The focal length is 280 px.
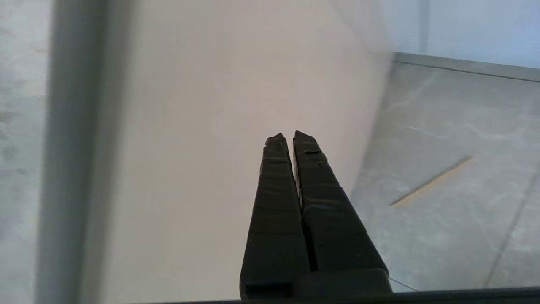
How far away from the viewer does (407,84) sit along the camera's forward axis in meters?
0.680

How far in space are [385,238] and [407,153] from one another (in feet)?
0.787

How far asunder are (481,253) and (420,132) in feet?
1.042

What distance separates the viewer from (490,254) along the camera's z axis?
0.636 metres

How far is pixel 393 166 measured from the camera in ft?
2.347

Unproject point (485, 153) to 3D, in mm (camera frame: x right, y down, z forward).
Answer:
(493, -4, 619)

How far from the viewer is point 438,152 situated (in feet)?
2.176

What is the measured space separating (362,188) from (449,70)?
1.170 ft

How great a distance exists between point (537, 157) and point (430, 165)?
0.197 m

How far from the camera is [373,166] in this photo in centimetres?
74.0

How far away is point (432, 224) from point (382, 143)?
0.778ft

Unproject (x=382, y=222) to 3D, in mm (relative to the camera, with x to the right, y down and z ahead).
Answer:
(310, 182, 745)

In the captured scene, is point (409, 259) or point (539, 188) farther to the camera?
point (409, 259)

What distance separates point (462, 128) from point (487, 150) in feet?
0.228

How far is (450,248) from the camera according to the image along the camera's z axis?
0.673 m

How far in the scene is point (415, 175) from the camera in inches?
27.26

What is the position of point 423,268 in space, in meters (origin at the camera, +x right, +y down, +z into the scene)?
(0.403, 0.294, 0.710)

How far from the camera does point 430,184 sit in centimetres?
68.0

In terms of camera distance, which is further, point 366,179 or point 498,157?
point 366,179

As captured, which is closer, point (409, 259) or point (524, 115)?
point (524, 115)

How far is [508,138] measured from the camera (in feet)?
1.956
